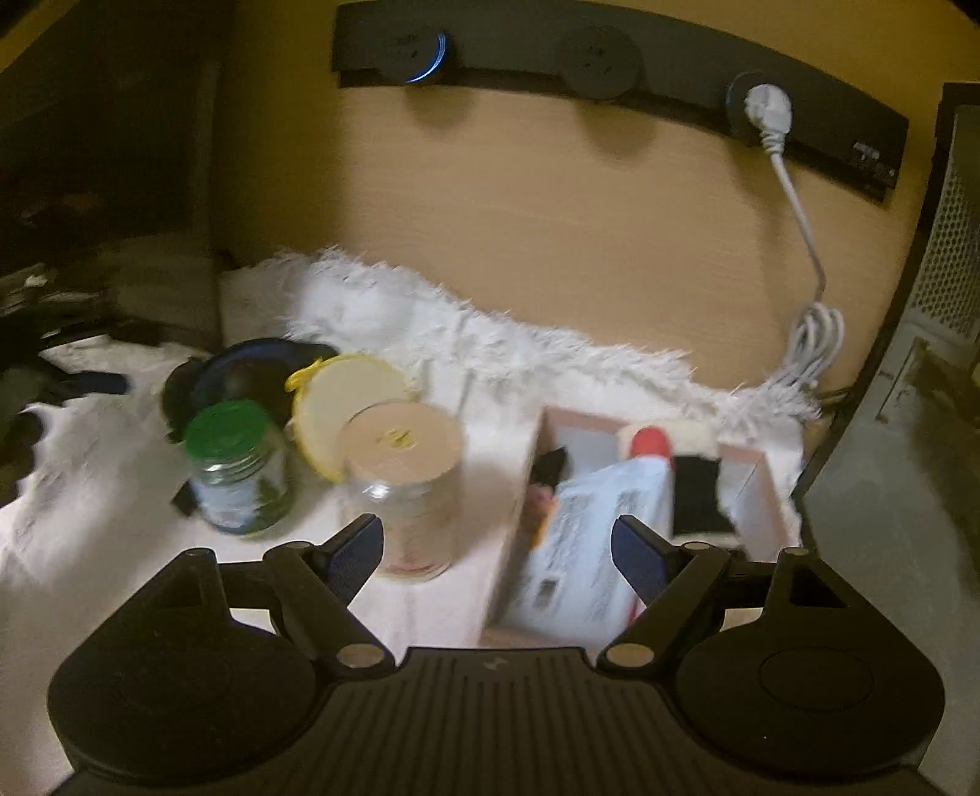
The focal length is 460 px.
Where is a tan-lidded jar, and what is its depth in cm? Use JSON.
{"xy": [402, 484], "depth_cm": 23.1}
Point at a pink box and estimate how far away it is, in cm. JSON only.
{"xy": [760, 490], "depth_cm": 31.7}
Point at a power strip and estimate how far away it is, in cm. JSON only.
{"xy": [613, 68], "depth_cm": 24.1}
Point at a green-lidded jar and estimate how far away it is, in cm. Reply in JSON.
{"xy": [236, 472], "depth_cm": 25.5}
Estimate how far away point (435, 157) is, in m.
0.337
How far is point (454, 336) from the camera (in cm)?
38.2
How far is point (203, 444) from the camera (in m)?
0.256
